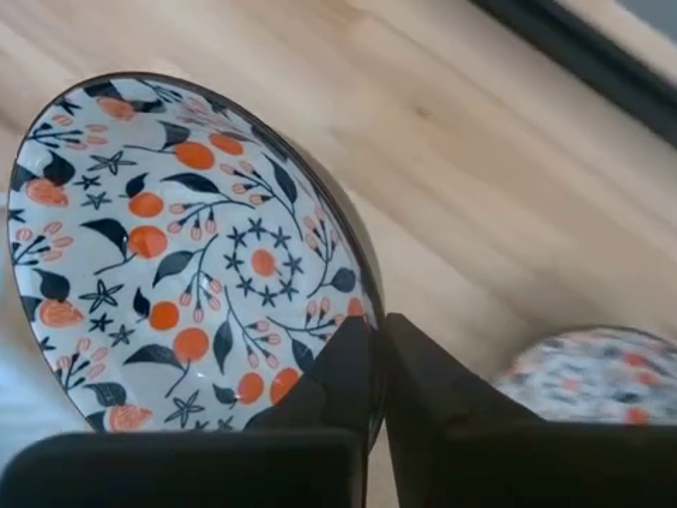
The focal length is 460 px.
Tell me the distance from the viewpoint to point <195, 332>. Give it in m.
0.160 m
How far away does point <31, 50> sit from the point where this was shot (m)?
0.321 m
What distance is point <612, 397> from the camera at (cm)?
29.8 cm
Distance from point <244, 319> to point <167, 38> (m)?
0.236 m
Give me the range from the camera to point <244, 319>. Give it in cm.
16.0 cm
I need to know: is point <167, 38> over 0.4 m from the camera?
no
